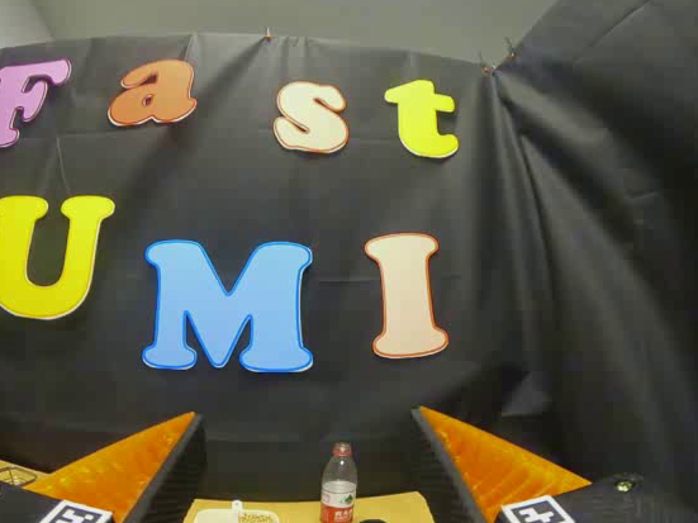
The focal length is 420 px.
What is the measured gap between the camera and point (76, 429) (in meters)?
0.679

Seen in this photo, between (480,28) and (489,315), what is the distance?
82.99 inches

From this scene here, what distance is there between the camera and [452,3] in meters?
1.816

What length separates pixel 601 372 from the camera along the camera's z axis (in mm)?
655

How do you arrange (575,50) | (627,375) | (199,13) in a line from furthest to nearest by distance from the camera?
(199,13), (575,50), (627,375)

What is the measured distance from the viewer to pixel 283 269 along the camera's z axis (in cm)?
84.0

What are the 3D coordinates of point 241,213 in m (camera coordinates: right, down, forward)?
(-0.231, -0.118, 0.850)

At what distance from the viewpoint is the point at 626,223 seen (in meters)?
0.673

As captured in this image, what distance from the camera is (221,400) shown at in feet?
2.500

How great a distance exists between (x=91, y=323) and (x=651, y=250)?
1145mm

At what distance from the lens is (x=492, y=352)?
2.871 ft

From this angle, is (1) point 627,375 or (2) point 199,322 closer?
(1) point 627,375

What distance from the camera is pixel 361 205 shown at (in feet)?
2.948

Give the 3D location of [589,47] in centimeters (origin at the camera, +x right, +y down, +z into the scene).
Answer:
(59.8, -56.2, 71.7)

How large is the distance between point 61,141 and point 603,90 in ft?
4.257

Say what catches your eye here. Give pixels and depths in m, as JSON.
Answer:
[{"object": "bottle", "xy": [338, 489], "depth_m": 0.602}]

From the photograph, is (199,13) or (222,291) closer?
(222,291)

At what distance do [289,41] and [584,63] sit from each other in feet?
2.584
